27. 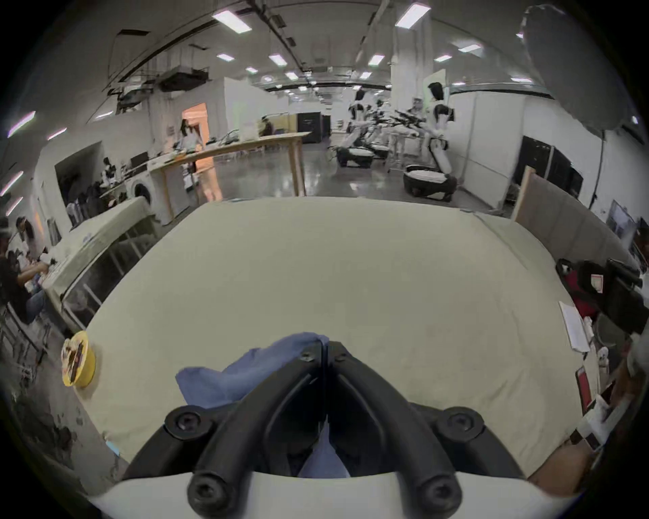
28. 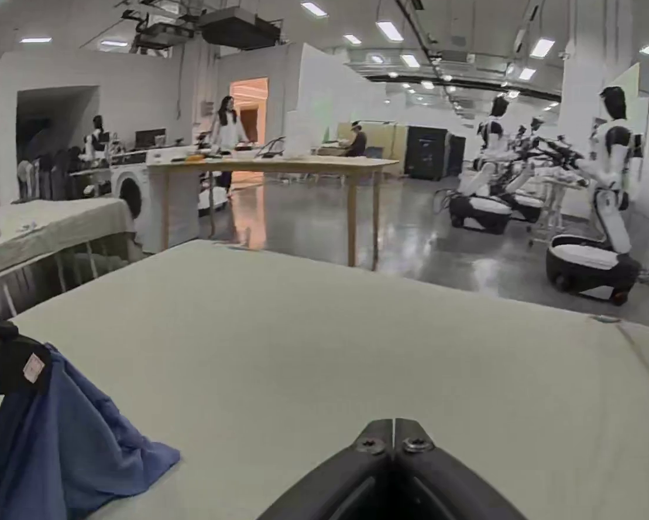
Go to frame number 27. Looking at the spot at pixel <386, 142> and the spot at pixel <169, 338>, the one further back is the spot at pixel <386, 142>.
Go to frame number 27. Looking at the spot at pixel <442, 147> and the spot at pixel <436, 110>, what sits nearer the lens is the spot at pixel <436, 110>.
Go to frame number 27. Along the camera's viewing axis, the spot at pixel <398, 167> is 11.6 feet out.
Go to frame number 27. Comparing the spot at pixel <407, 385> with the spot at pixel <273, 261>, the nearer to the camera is the spot at pixel <407, 385>.
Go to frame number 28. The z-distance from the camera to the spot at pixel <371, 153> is 22.4 feet.
